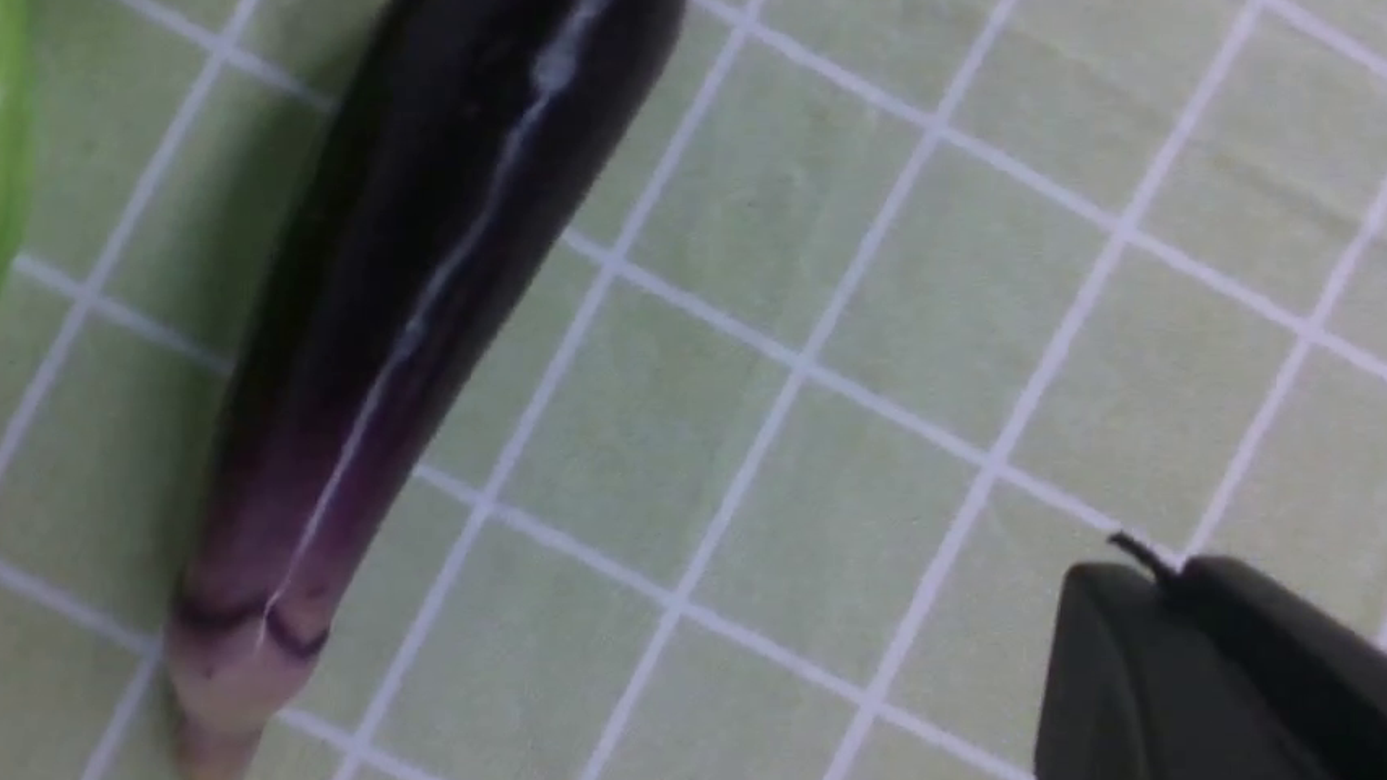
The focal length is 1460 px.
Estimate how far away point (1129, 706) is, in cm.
9.4
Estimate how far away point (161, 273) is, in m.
0.261
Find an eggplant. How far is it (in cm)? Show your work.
Pixel: (445, 265)
Opposite edges: (276, 244), (478, 362)
Size in the image = √((478 - 276)² + (362 - 244)²) = 234 px
True size ≈ 3.7 cm
Depth = focal length × true size / size in the image = 1460 × 3.7 / 234 = 23.1 cm
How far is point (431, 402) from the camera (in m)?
0.229
